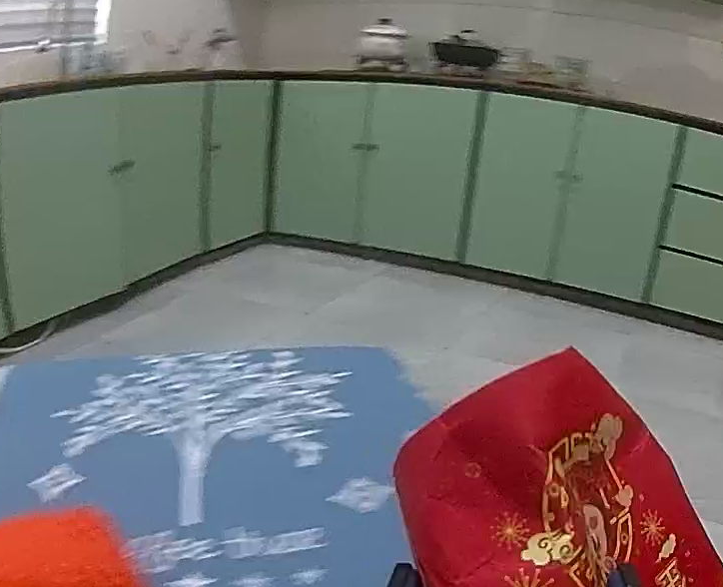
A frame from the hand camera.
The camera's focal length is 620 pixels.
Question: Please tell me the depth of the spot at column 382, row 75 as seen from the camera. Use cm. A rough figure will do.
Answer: 234 centimeters

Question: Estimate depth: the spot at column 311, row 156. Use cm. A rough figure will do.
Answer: 257 centimeters

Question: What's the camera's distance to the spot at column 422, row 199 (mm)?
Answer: 2373 millimeters

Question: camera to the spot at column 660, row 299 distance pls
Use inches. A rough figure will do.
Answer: 79 inches

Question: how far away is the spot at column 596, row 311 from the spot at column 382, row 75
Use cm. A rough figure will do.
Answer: 124 centimeters

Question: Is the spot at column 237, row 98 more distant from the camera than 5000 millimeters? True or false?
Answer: False

